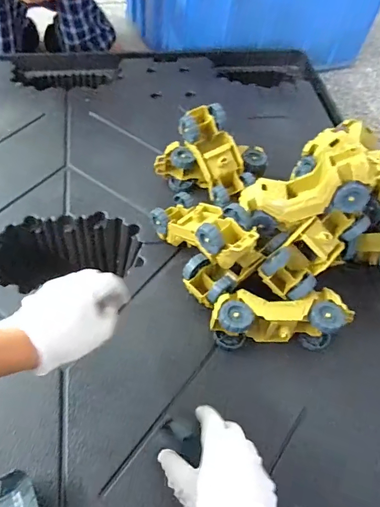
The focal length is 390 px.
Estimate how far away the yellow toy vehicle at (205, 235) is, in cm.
52.2
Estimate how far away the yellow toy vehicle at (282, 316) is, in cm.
49.2
